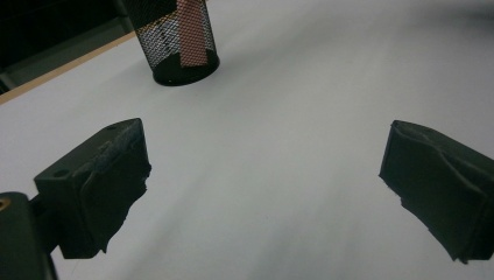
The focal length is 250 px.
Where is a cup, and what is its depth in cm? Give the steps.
Location: (175, 44)
Endpoints: (141, 45), (211, 29)
Apparent size = sqrt((211 - 141)^2 + (45 - 29)^2) = 72 px
True size: about 7.8 cm
Depth = focal length * true size / apparent size = 250 * 7.8 / 72 = 27.1 cm
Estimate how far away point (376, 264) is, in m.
0.122
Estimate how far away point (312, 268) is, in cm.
12.4
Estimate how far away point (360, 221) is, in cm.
13.9
